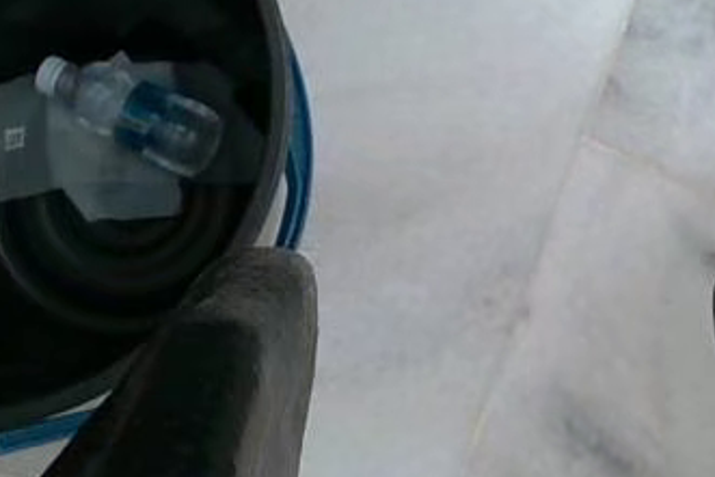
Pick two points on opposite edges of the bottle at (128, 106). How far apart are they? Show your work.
Real span ≈ 13.4 cm
Endpoints: (49, 58), (212, 156)
Apparent span = √((212 - 49)² + (156 - 58)²) = 190 px
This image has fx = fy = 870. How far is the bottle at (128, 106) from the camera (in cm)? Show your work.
Depth = focal length · real span / apparent span = 870 · 13.4 / 190 = 61.4 cm
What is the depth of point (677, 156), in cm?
67.4
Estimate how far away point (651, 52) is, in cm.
67.8
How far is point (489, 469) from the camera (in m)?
0.65
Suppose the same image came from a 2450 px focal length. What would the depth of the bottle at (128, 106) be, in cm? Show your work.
Depth = focal length · real span / apparent span = 2450 · 13.4 / 190 = 172.8 cm
